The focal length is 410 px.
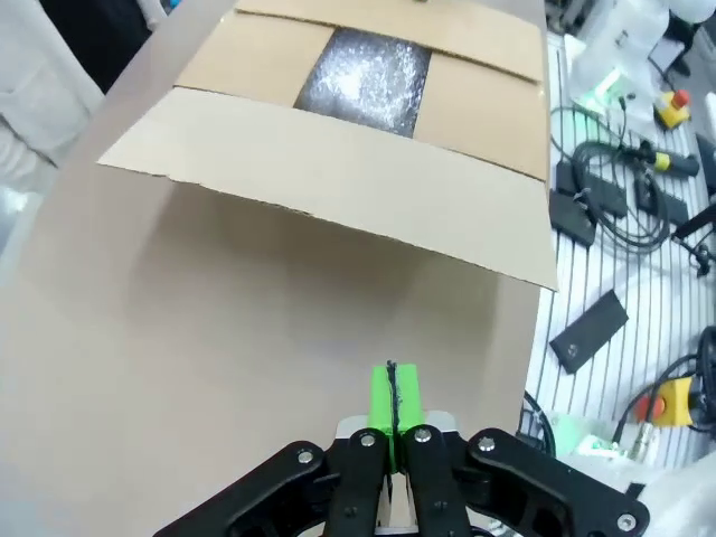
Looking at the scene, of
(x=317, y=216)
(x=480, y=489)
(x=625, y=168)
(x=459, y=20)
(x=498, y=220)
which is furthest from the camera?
(x=625, y=168)

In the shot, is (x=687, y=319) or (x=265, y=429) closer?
(x=265, y=429)

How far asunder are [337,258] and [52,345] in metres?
0.33

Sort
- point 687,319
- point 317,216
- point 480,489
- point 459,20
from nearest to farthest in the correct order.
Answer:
point 480,489
point 317,216
point 459,20
point 687,319

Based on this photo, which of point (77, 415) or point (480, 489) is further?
point (77, 415)

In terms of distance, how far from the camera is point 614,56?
592mm

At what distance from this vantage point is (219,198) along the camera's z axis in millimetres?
408

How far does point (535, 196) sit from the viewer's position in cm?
30.4

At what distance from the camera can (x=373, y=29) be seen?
0.36 metres

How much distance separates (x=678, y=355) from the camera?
54.1cm

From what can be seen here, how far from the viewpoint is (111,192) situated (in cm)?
40.2

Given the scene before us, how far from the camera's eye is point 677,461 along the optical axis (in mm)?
476

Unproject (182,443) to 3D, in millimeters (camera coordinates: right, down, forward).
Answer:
(-159, 157, 328)

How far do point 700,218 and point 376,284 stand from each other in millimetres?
526

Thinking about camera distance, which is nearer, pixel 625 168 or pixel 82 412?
pixel 82 412

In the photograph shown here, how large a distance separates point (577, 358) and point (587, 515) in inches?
20.76

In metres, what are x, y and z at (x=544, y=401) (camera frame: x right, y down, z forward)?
(0.262, 0.178, 0.506)

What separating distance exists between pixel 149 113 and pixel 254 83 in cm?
9.9

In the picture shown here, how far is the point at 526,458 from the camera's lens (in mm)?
90

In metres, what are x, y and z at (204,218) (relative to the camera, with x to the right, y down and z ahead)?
(-0.158, -0.057, 0.400)

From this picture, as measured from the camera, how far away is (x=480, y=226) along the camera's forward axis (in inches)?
10.46

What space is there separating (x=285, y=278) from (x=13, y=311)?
1.099ft

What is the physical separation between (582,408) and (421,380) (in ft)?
1.04
